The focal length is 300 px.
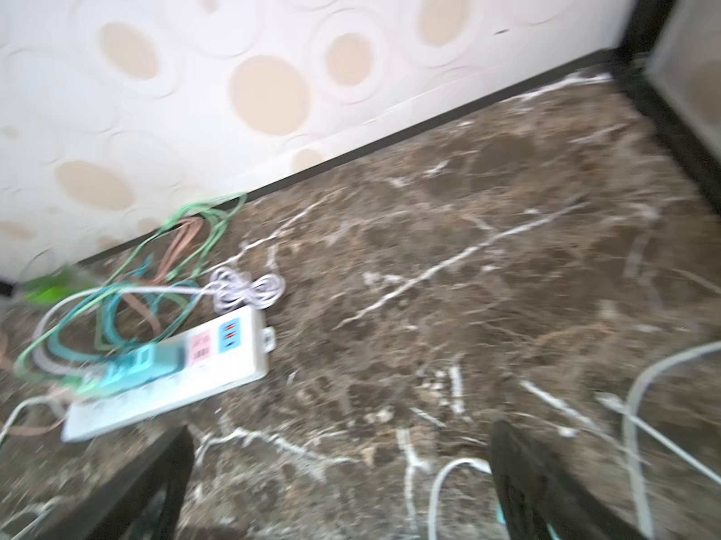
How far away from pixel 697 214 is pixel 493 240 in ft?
0.511

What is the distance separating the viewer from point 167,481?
7.9 centimetres

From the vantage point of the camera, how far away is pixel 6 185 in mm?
434

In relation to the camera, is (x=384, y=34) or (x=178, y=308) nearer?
(x=384, y=34)

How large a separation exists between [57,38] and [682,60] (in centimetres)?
67.3

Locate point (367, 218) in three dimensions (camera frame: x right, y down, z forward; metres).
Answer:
(0.008, -0.060, 0.384)

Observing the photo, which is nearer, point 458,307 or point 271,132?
point 458,307

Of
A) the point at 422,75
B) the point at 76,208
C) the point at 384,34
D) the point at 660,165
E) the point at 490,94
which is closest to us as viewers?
the point at 660,165

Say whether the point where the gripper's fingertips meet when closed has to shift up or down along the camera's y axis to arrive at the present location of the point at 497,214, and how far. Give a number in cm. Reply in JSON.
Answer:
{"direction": "up", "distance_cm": 10.5}

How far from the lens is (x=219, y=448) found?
0.329 metres

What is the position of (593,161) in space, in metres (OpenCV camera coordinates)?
(0.233, -0.102, 0.322)

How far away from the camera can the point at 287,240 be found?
0.414 m

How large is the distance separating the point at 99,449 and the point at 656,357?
2.008 feet

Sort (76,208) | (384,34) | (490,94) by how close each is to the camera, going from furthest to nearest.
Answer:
(76,208) → (490,94) → (384,34)

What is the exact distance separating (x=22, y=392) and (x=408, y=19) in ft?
2.587

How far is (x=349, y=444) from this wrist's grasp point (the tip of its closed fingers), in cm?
22.2

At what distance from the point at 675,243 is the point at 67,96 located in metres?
0.658

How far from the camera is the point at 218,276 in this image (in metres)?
0.413

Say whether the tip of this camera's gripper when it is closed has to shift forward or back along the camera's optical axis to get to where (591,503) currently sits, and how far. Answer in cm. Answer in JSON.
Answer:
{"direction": "back", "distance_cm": 2.8}

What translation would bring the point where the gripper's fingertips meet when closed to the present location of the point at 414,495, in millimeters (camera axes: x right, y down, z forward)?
(51, 128, 165)

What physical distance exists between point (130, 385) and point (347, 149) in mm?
413

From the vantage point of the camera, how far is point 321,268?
14.84 inches

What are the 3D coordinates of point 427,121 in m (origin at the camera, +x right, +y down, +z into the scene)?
(0.093, -0.196, 0.436)

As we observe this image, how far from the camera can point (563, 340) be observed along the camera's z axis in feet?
0.890

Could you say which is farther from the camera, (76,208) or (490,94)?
(76,208)

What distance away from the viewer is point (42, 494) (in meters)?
0.381

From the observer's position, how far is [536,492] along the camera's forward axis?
76 mm
